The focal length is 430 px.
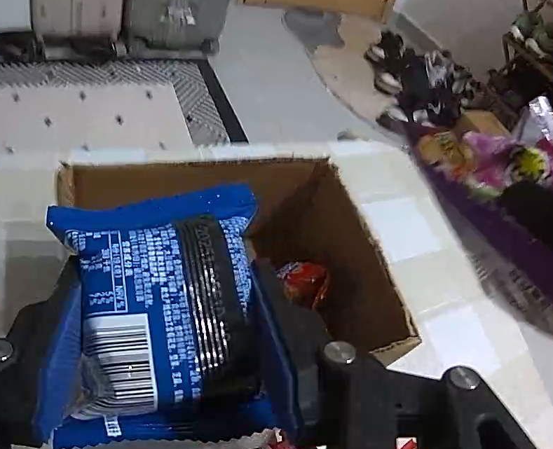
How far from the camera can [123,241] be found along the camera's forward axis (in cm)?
11.5

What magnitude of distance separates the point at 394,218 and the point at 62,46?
1.634 metres

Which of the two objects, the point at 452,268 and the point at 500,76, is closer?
the point at 452,268

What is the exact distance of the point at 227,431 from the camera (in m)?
0.106

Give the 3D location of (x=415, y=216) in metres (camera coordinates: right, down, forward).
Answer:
(0.193, -0.005, 0.573)

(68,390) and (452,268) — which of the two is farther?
(452,268)

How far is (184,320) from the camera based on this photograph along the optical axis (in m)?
0.106

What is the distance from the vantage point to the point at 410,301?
0.473 m

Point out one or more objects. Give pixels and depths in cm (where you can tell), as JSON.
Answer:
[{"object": "open cardboard box", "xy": [350, 237]}, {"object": "blue snack packet", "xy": [160, 307], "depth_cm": 10.6}, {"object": "red snack", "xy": [304, 279]}]

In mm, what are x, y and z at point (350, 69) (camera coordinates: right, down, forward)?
(409, -781, 2133)

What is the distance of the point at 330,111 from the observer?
180.4 centimetres

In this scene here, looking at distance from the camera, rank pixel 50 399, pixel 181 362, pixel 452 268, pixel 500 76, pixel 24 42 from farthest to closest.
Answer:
pixel 500 76, pixel 24 42, pixel 452 268, pixel 181 362, pixel 50 399

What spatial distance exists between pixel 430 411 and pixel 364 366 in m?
0.018

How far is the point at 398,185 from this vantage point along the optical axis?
23.97 inches

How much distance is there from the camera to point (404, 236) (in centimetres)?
53.7

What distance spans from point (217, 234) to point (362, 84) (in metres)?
2.120

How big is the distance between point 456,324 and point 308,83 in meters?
1.613

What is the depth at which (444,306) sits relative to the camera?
0.486 m
